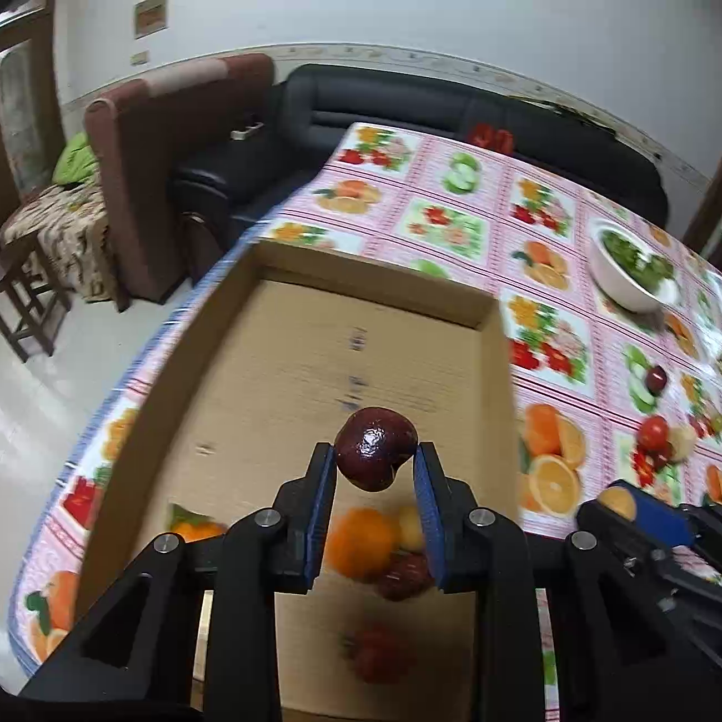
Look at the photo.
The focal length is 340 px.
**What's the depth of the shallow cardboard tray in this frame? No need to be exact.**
about 24 cm

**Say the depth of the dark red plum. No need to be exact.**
about 11 cm

